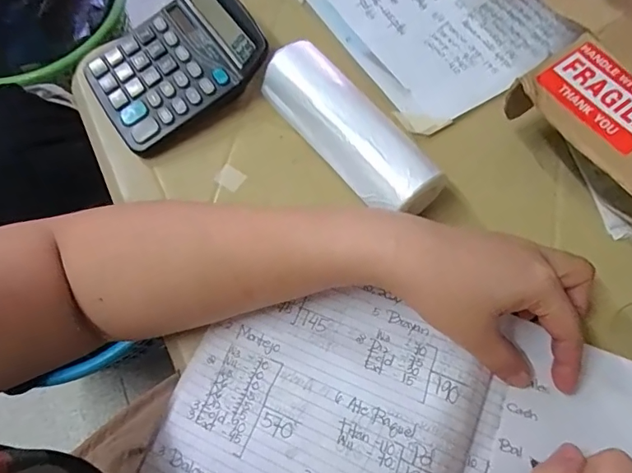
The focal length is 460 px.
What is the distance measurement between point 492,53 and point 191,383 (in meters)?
0.367

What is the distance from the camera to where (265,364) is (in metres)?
0.307

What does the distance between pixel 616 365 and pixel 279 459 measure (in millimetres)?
224

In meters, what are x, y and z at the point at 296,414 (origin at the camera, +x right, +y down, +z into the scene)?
(-0.012, 0.114, 0.290)

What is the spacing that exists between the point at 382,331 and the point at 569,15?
260mm

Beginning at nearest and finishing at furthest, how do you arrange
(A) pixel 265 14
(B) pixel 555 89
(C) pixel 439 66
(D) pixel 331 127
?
(B) pixel 555 89
(D) pixel 331 127
(C) pixel 439 66
(A) pixel 265 14

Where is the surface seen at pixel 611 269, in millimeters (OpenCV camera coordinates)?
(213, 24, 328)

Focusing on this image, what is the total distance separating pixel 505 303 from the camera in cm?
25.9

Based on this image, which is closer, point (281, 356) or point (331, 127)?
point (281, 356)

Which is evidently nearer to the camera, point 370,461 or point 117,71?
point 370,461

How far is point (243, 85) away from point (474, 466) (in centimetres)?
32.7

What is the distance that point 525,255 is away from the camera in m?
0.267

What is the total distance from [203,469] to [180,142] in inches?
9.95

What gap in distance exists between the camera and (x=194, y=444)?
0.957ft

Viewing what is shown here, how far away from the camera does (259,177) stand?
0.372 m

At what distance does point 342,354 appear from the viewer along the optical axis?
0.991ft

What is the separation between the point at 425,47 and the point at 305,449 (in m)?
0.344

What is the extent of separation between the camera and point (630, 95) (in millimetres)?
293

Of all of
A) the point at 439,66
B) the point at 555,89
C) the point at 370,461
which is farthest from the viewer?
the point at 439,66

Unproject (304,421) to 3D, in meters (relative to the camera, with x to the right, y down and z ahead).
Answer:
(-0.008, 0.118, 0.288)

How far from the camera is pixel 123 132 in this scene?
386mm

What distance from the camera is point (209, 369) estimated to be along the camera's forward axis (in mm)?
311
